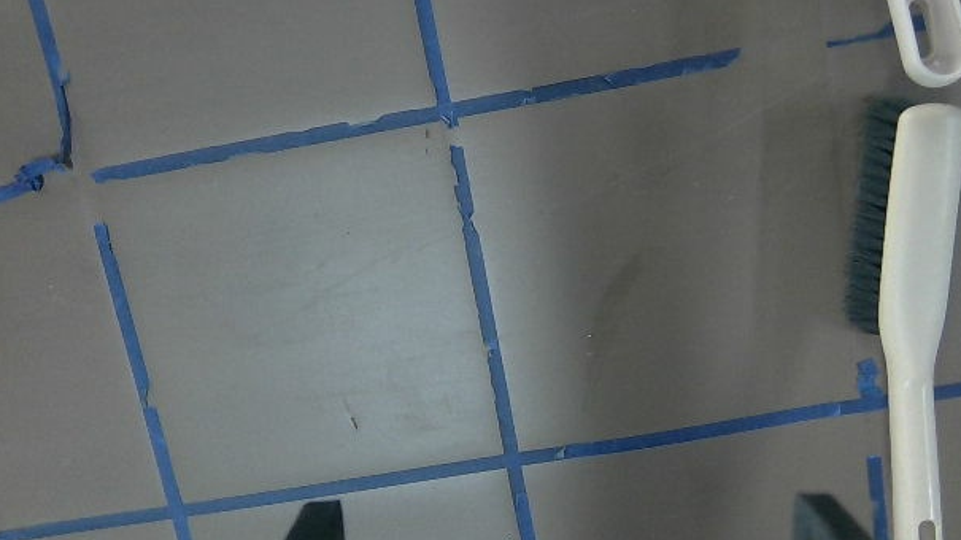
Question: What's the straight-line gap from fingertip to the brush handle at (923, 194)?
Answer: approx 0.345 m

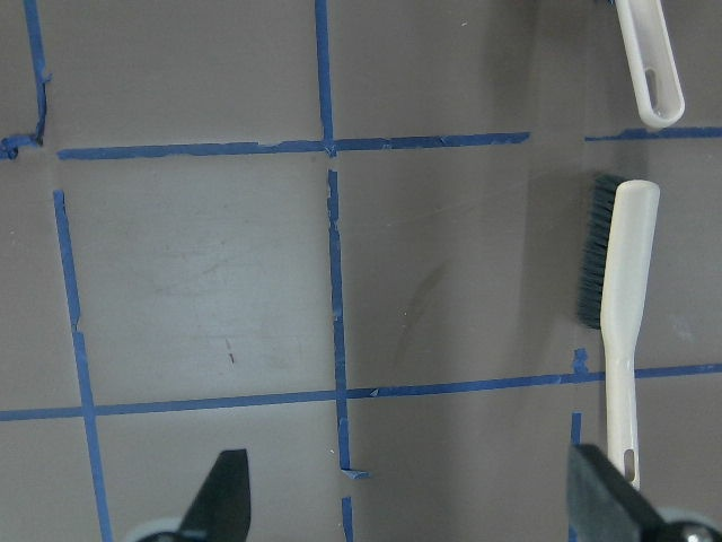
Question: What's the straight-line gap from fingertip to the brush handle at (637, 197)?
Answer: approx 0.379 m

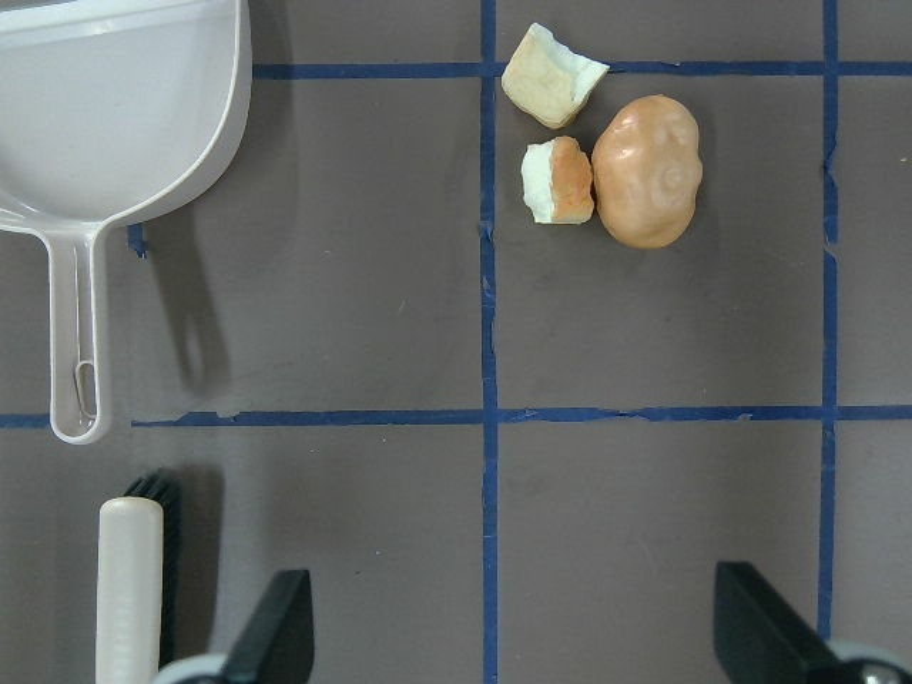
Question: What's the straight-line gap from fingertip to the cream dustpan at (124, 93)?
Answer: approx 0.441 m

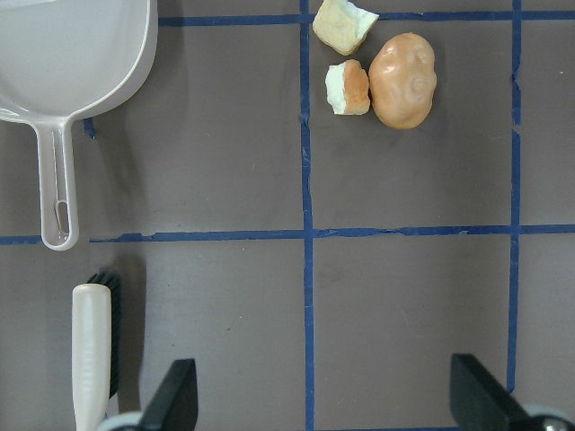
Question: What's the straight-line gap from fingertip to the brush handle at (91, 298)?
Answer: approx 0.343 m

